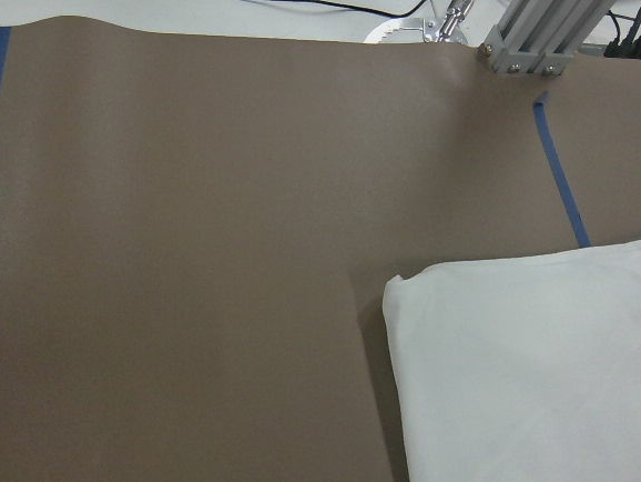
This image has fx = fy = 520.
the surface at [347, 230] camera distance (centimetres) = 33.7
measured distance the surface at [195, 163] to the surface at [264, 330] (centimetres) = 12.0
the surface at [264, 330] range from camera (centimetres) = 29.8
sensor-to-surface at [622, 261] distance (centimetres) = 36.5
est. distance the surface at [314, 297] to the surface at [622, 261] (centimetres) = 22.5
